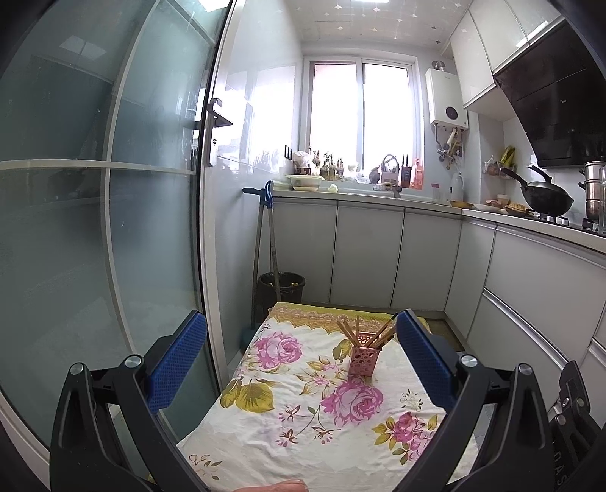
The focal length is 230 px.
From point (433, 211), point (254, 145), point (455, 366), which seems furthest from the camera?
point (433, 211)

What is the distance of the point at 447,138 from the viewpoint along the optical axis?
60.58 inches

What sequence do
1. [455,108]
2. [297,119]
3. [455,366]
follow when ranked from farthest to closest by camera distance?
[297,119]
[455,108]
[455,366]

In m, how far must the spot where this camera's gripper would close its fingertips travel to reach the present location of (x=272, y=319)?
0.724

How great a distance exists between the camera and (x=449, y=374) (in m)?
0.061

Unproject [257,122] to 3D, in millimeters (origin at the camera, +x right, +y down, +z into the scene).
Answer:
(-231, -634, 1050)

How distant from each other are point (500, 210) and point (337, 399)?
1561mm

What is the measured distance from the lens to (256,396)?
17.89 inches

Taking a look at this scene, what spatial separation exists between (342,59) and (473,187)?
1.685 m

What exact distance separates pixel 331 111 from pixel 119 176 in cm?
205.3

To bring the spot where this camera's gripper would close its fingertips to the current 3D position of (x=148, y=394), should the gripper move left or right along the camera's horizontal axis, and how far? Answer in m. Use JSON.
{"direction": "left", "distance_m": 0.054}

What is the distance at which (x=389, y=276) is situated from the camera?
1.375m

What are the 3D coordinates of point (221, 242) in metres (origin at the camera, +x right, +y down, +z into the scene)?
(-0.316, -0.021, 0.865)

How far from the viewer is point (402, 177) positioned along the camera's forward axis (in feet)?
5.715

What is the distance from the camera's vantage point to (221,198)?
0.826 meters

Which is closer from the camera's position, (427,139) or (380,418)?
(380,418)

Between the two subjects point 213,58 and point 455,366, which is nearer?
point 455,366

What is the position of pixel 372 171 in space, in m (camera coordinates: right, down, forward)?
(0.582, -0.634, 1.826)

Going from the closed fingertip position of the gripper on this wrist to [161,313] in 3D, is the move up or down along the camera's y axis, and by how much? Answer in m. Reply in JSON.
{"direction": "down", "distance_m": 0.099}

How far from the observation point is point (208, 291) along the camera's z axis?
0.566 m

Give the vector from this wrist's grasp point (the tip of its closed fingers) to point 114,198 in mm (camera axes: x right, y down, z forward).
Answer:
(-280, -107, 127)

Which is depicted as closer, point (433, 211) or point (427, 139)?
point (433, 211)

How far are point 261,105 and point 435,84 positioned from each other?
1476mm

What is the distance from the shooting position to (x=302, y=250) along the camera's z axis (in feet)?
4.716

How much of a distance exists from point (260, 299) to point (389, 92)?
208.3 cm

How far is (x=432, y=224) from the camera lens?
1.259 meters
